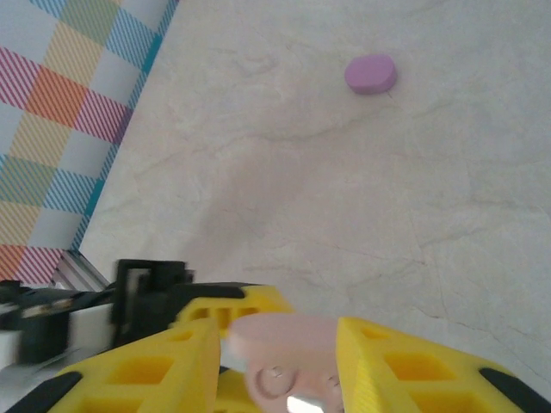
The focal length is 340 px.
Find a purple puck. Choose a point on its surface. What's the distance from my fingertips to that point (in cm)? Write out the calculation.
Where the fingertips would meet: at (276, 335), depth ≈ 9.3 cm
Purple puck: at (370, 75), depth ≈ 39.8 cm
Forward = object depth − fingertip depth = 39.8 − 9.3 = 30.5 cm
Right of the fingertips ≈ 11.6 cm
Down from the fingertips ≈ -19.2 cm
Straight-line distance = √(forward² + right² + down²) = √(30.5² + 11.6² + (-19.2)²) = 37.9 cm
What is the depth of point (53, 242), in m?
0.73
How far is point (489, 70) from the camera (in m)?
0.35
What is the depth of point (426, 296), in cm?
34.4
